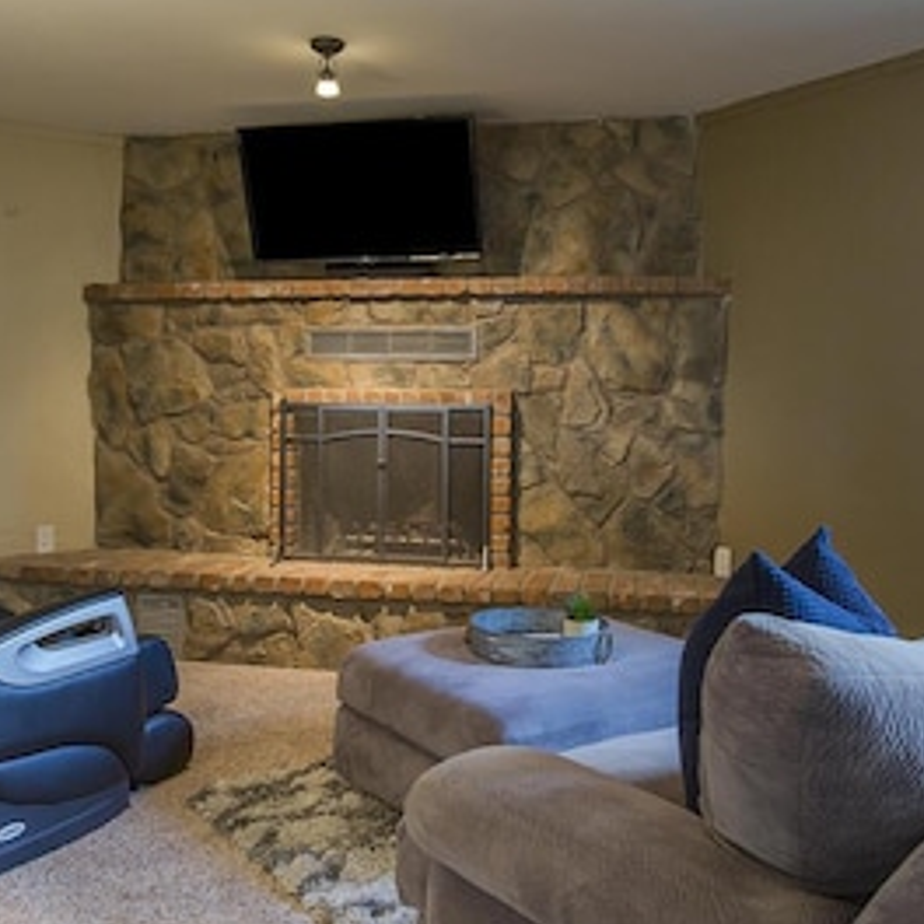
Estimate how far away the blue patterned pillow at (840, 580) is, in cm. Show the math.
Opposite edges: (808, 535), (892, 636)
Real size ≈ 18.1 cm
Size in pixels = √((892 - 808)² + (636 - 535)²) = 131 px
Focal length ≈ 1090 px
Distance = focal length · real size / size in pixels = 1090 · 18.1 / 131 = 150.6 cm
